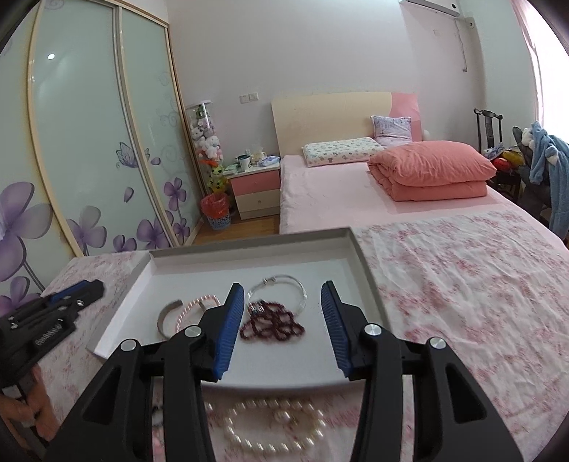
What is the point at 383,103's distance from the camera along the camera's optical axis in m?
1.78

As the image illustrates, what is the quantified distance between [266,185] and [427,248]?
1744mm

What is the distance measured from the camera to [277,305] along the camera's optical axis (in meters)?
0.23

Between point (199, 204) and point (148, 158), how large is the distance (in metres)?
0.88

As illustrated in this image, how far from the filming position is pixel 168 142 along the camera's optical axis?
1648mm

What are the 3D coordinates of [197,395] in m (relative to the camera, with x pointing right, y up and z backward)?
(-0.024, -0.047, -0.047)

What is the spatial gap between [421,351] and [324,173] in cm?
155.4

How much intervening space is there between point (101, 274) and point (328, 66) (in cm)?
227.4

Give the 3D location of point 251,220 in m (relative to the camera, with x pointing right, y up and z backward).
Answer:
(-0.305, 0.095, -2.069)

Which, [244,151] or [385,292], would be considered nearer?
[385,292]

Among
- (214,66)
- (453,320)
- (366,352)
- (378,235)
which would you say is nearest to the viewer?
(366,352)

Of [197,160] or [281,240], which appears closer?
[281,240]

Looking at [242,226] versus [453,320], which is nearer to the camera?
[453,320]

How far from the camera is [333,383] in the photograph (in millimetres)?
128

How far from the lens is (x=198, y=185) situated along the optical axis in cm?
219.1

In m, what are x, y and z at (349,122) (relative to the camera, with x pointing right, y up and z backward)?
(0.617, 1.025, -1.895)

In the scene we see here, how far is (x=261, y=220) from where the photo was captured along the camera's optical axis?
2.05 m

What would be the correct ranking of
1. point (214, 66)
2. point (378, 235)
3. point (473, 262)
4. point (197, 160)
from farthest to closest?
point (197, 160) → point (214, 66) → point (378, 235) → point (473, 262)

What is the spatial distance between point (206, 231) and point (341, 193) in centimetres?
137.4

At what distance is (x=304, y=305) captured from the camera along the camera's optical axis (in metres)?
0.24

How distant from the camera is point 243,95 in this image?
185.0 cm

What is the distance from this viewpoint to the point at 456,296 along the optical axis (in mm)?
194

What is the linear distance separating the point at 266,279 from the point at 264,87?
2.10 meters
